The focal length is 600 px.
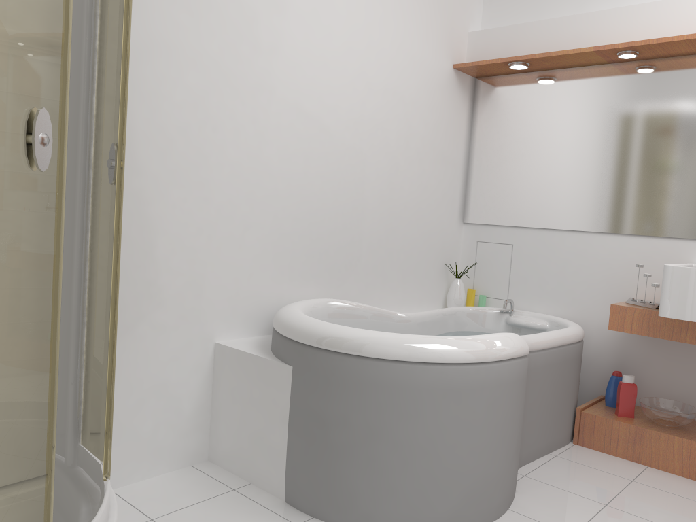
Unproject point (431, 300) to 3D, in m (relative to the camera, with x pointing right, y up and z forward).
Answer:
(0.49, -0.24, 3.57)

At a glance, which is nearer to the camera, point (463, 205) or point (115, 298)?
point (115, 298)

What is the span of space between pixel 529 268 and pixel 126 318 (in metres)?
2.28

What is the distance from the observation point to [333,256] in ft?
9.47

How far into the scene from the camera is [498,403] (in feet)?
6.74

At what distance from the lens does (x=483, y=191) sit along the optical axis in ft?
12.0

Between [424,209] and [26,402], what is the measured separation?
2.61 metres

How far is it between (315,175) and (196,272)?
2.45 feet

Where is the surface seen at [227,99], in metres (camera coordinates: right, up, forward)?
(-0.47, 0.63, 2.34)

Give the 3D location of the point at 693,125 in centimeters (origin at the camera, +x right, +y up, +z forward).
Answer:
(167, 66, 291)

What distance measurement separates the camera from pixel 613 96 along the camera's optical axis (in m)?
3.16

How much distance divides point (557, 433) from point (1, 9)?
8.88ft

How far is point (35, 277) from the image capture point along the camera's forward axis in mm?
1071

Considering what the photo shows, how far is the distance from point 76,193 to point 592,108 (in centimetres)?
265

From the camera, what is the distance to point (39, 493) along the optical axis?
3.71ft

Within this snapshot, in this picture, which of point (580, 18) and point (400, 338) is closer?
point (400, 338)

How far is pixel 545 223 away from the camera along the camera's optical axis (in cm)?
340

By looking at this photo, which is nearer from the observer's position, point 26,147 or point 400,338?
point 26,147

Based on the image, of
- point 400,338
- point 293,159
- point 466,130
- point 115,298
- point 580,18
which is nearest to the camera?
point 115,298

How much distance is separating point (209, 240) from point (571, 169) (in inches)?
80.9

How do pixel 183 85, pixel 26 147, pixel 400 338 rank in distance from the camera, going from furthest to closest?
1. pixel 183 85
2. pixel 400 338
3. pixel 26 147

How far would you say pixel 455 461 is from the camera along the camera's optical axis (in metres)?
1.98

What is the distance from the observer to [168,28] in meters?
2.12
